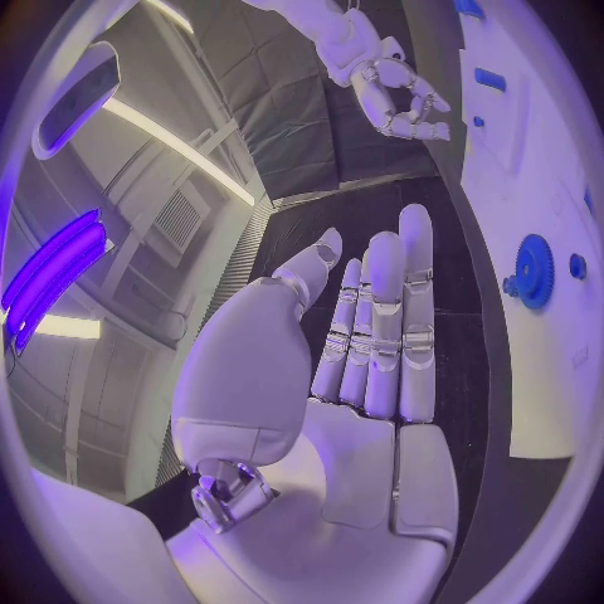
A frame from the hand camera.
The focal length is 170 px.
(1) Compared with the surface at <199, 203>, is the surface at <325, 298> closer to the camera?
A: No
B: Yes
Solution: B: Yes
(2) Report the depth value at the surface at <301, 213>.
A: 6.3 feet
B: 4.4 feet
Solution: B: 4.4 feet
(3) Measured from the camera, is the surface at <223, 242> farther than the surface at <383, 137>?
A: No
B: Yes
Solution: B: Yes
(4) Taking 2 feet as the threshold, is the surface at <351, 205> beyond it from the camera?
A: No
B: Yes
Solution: B: Yes
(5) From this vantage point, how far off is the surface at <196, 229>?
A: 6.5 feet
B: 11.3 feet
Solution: A: 6.5 feet
